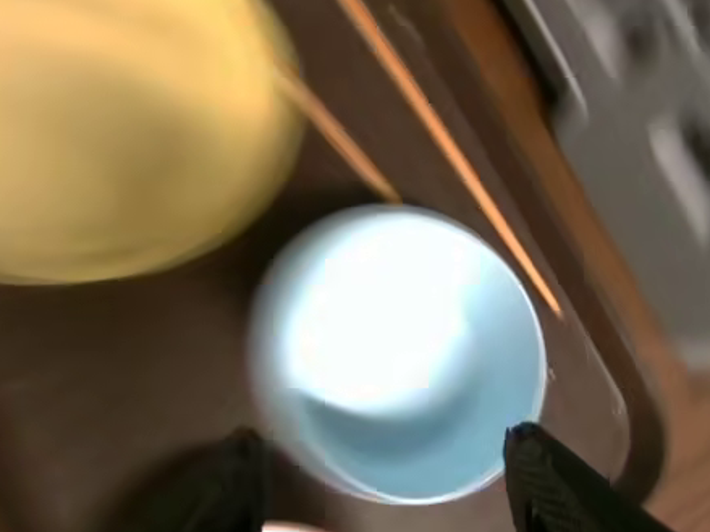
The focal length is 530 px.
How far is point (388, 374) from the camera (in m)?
0.264
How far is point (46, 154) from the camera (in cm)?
24.3
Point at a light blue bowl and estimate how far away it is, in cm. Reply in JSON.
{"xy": [400, 348], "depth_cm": 26.8}
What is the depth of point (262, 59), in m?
0.274
